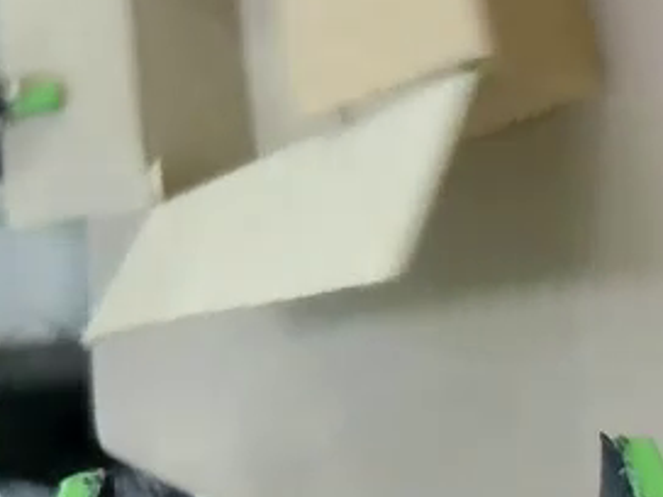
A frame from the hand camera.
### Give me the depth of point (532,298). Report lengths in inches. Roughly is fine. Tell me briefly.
The camera sees point (532,298) at a depth of 20 in.

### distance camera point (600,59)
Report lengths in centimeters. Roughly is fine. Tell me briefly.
From the viewpoint of this photo, point (600,59) is 46 cm away.

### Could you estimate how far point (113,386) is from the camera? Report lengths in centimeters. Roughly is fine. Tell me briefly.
Relative to the camera, point (113,386) sits at a depth of 99 cm.

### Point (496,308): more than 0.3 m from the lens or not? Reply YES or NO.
YES

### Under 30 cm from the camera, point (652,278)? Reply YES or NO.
NO

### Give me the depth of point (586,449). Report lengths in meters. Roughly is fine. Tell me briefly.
In camera coordinates, point (586,449) has a depth of 0.49 m.

